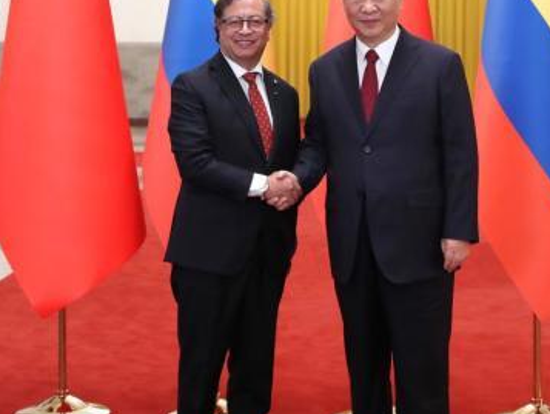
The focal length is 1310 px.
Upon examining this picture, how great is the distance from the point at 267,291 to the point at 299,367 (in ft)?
5.23

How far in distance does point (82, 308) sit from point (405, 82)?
123 inches

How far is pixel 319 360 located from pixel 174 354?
55 cm

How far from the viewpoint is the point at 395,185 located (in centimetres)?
305

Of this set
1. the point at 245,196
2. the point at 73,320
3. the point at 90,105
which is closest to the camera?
the point at 245,196

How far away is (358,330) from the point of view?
3.18 m

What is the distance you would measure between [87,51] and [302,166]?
42.4 inches

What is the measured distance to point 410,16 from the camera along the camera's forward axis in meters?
4.22

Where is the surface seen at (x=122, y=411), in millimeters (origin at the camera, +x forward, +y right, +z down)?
(4178, -482, 648)

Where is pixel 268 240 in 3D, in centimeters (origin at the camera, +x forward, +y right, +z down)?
(318, -1, 8)

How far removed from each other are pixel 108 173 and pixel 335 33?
2.98 ft

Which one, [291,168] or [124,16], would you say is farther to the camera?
[124,16]

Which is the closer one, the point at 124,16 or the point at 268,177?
the point at 268,177

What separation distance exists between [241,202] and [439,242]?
48 centimetres

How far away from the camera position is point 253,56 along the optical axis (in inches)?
125

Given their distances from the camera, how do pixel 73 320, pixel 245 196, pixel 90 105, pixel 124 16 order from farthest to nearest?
1. pixel 124 16
2. pixel 73 320
3. pixel 90 105
4. pixel 245 196

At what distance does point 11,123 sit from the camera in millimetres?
3968

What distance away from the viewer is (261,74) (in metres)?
3.23

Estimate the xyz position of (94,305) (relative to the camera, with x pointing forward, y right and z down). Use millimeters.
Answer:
(5947, -812, 444)

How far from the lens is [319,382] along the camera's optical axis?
4.54 meters

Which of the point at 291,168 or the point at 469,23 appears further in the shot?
the point at 469,23

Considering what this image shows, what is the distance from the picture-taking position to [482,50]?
3.98 metres

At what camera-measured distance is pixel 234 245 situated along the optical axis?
10.3ft
